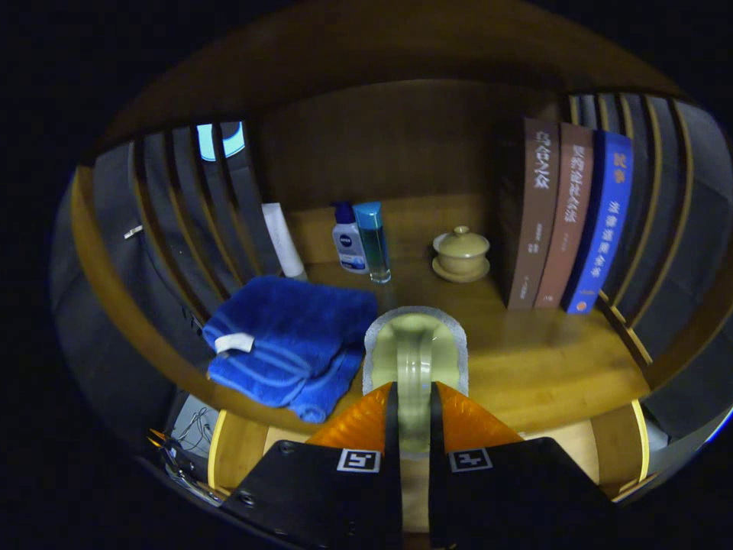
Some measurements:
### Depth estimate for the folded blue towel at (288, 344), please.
23.0cm

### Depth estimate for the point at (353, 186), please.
38.4cm

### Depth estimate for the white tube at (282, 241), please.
38.5cm

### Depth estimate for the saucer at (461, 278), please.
33.9cm

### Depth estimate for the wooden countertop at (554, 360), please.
19.6cm

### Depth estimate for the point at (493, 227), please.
36.1cm

